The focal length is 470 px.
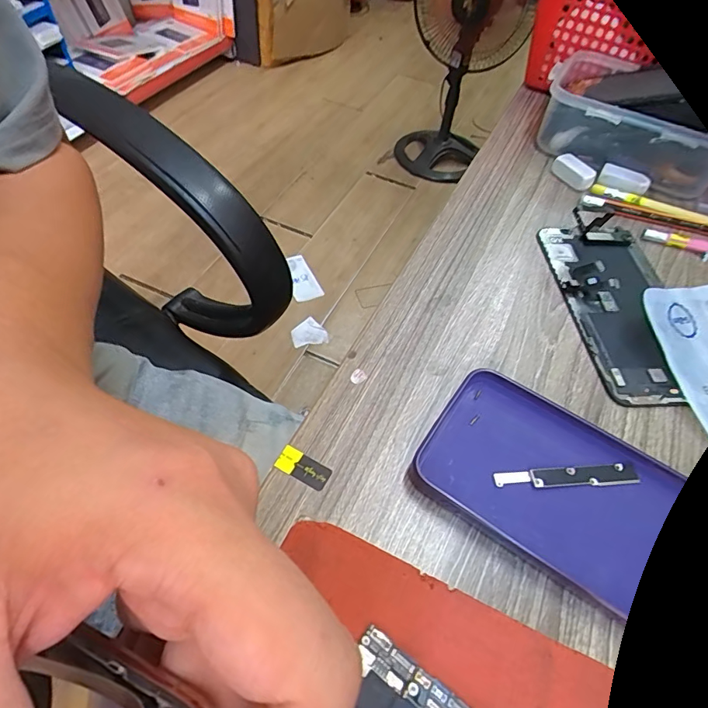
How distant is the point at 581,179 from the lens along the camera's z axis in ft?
1.101

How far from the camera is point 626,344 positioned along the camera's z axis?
25.9 centimetres

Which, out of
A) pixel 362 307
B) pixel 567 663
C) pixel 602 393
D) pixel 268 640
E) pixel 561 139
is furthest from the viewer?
pixel 362 307

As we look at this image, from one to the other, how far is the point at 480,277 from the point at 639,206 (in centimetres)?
14.2

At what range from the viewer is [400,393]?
23.5cm

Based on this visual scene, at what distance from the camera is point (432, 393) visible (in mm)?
237

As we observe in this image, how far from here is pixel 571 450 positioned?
0.700ft

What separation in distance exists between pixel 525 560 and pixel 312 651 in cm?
13.2

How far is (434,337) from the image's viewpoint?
25.7 cm

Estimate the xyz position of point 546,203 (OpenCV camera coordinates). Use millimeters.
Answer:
(136, -107, 330)

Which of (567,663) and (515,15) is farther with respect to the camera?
(515,15)

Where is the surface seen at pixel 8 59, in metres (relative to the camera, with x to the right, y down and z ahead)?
(-0.180, -0.153, 0.243)

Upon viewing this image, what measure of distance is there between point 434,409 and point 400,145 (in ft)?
5.181

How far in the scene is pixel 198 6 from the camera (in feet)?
6.179

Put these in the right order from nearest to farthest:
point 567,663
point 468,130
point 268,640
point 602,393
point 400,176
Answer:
point 268,640 < point 567,663 < point 602,393 < point 400,176 < point 468,130

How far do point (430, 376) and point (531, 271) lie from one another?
4.24 inches

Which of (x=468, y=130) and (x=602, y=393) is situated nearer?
(x=602, y=393)

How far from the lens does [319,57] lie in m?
1.995

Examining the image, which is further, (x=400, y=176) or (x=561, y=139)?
(x=400, y=176)

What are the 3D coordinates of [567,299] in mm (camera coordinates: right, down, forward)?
(127, -33, 279)

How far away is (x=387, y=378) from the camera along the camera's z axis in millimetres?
240

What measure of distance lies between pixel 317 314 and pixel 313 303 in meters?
0.036

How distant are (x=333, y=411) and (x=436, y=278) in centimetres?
11.0
